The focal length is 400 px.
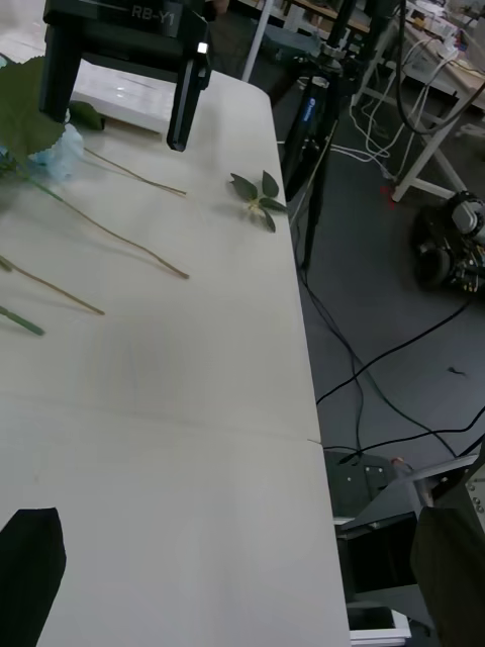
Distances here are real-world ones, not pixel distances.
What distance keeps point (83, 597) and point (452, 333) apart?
1977 mm

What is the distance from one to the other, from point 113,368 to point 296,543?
0.205m

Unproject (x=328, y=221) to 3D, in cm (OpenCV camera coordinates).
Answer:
(48.0, -55.3, 214.6)

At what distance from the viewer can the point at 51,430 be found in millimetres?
295

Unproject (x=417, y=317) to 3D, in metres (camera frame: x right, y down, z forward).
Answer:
(0.833, -0.027, 1.855)

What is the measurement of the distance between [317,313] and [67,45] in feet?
4.743

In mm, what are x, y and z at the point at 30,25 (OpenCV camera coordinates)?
(-368, -525, 690)

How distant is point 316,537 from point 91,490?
0.576ft

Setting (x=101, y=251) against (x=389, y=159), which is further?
(x=389, y=159)

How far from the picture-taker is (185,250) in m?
0.474

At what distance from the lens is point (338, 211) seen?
2.256 metres

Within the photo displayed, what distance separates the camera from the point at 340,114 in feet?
3.486

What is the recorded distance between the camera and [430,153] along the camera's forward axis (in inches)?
93.85

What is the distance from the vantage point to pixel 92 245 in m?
0.428

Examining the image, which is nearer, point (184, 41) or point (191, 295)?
point (184, 41)

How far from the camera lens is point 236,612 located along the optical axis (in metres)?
0.261

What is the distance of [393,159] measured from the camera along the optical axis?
2.991 metres

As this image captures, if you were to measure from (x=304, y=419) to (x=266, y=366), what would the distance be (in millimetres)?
64

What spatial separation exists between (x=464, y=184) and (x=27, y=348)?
135.53 inches

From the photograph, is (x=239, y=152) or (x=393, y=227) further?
(x=393, y=227)

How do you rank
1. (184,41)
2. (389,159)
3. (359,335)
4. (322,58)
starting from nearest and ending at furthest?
(184,41)
(322,58)
(359,335)
(389,159)

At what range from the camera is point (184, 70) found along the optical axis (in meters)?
0.282

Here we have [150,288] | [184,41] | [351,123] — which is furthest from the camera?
[351,123]
